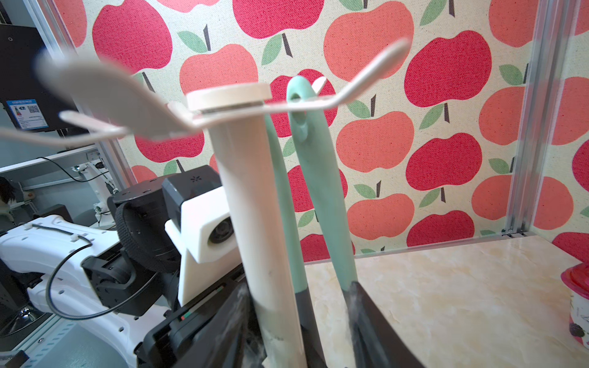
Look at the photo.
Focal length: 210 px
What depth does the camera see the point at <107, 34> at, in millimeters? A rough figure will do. 464
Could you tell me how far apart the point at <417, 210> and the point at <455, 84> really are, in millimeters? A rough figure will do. 302
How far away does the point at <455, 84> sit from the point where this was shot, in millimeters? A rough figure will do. 465
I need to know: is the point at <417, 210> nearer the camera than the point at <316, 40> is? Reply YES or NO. NO
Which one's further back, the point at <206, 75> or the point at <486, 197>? point at <486, 197>
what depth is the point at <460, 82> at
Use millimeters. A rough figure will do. 464
